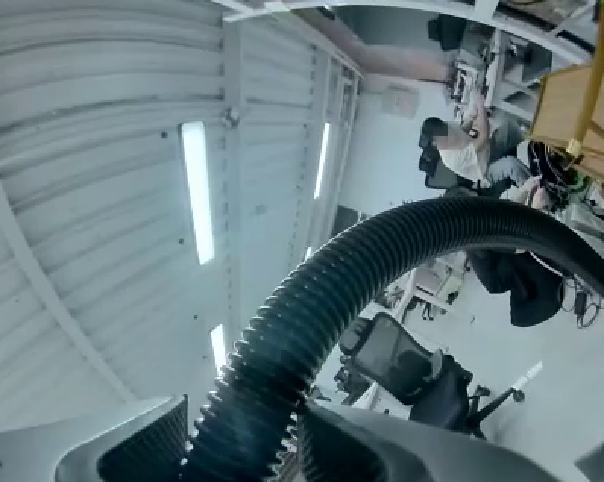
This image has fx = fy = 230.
Input: Can you tell how far the hose near (366, 276) is from the camera (m)?
Output: 0.10 m.
Input: Estimate how far from the lens the spot at pixel (188, 134) is. Answer in m.
Output: 1.41 m.
Input: How far off is the hose near (366, 276) from the spot at pixel (412, 172) (m)?
Output: 5.28 m.
